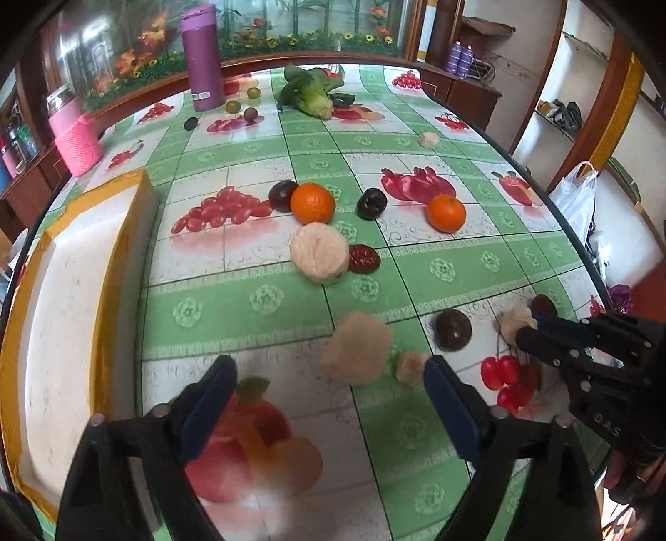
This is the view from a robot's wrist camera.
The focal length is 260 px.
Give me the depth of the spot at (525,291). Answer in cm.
Around 18.1 centimeters.
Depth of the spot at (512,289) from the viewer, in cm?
Around 18.1 centimeters.
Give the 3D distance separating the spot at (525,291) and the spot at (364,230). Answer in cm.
Around 15.9 centimeters.
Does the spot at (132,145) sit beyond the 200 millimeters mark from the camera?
Yes.
